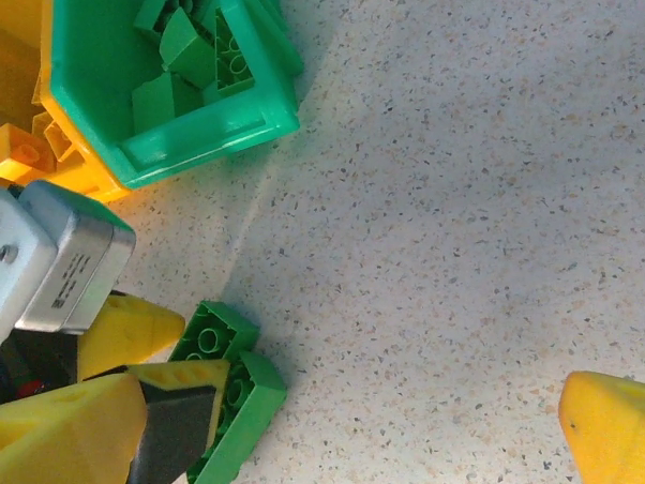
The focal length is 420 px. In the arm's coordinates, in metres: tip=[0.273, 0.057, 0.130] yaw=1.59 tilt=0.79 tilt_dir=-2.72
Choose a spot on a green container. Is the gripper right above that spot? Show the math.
Green container: pixel (110, 24)
Spot straight below the gripper: (441, 368)
Error right in the picture ≈ -0.187 m
Error up in the picture ≈ 0.212 m
Picture right, in the arm's axes = (cos(yaw), sin(yaw)) = (cos(1.59), sin(1.59)) = (-0.019, 1.000)
Picture up, in the arm's axes = (-sin(yaw), cos(yaw)) = (-1.000, -0.019)
Move = error right × picture right + error up × picture up = -0.187 × (-0.019, 1.000) + 0.212 × (-1.000, -0.019) = (-0.208, -0.191) m
New position = tip + move = (0.273, 0.057) + (-0.208, -0.191) = (0.065, -0.134) m
Length of the move = √((-0.208)² + (-0.191)²) = 0.282 m
Lined up (within 0.02 m)? 0.282 ≥ 0.02, so no
